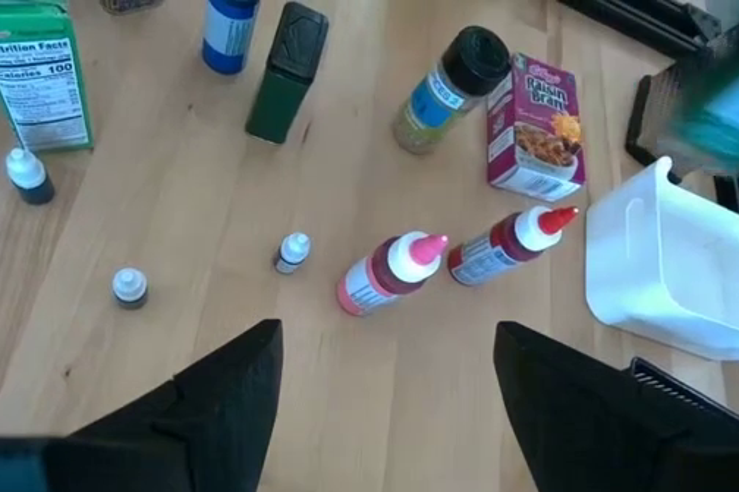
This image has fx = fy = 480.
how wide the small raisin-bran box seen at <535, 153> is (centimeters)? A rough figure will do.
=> 8 centimeters
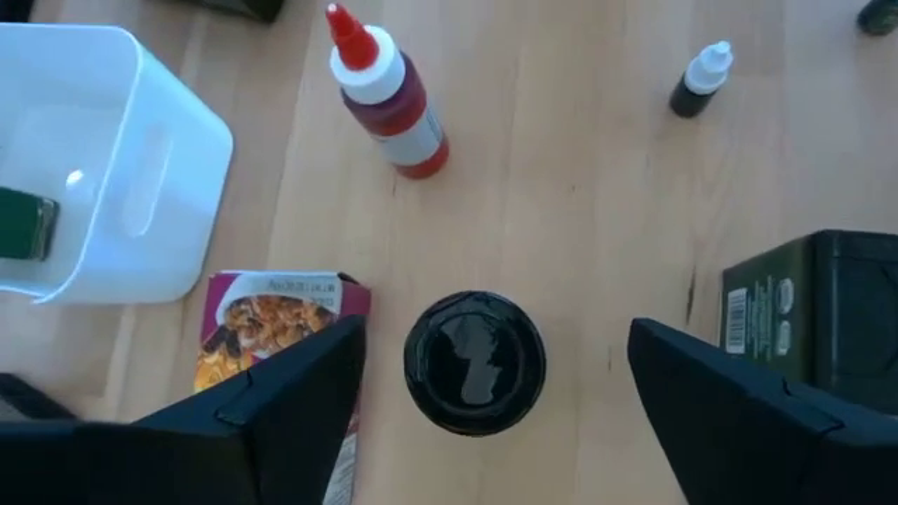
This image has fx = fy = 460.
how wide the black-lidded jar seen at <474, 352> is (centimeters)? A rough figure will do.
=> 4 centimeters
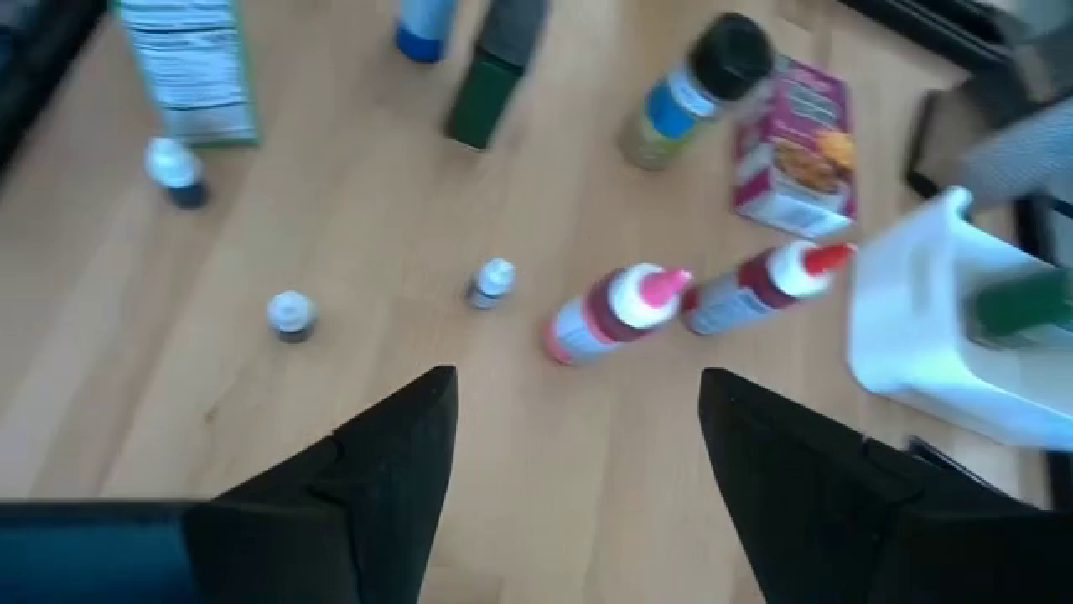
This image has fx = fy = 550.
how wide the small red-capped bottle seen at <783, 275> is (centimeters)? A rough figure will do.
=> 3 centimeters
